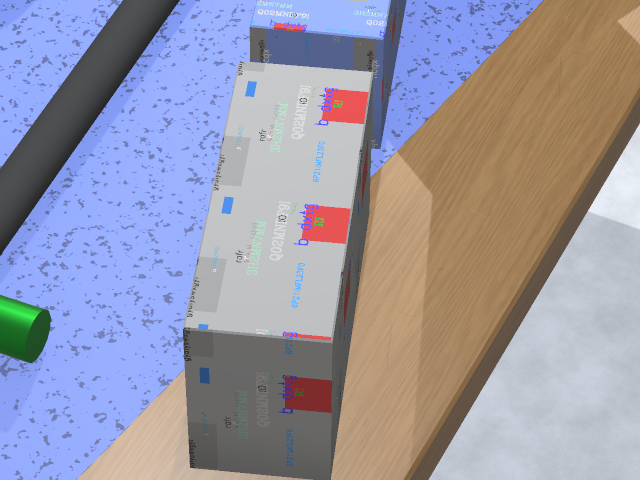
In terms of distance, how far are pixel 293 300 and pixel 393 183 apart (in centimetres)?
20.1

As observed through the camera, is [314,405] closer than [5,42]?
Yes

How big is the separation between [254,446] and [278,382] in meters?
0.047

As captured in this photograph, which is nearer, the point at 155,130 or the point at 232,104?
the point at 232,104

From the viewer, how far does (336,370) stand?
1.095 meters

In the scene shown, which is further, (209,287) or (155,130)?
(155,130)

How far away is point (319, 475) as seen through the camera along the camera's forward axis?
1119mm

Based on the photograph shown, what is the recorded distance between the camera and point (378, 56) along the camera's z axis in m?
1.225

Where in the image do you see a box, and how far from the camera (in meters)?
[279,272], 1.080 meters

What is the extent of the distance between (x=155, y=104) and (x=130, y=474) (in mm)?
247

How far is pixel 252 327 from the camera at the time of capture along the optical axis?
1.058 m

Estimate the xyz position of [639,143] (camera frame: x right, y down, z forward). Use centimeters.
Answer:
(27.9, -8.4, 215.3)

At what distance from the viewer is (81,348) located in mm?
1177

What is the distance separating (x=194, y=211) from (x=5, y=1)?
194mm

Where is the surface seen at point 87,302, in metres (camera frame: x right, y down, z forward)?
(-0.113, 0.030, 1.198)

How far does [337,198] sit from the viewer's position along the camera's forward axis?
43.77 inches

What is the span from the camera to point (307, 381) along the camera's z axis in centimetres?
107.3

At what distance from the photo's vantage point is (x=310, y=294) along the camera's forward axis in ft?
3.514
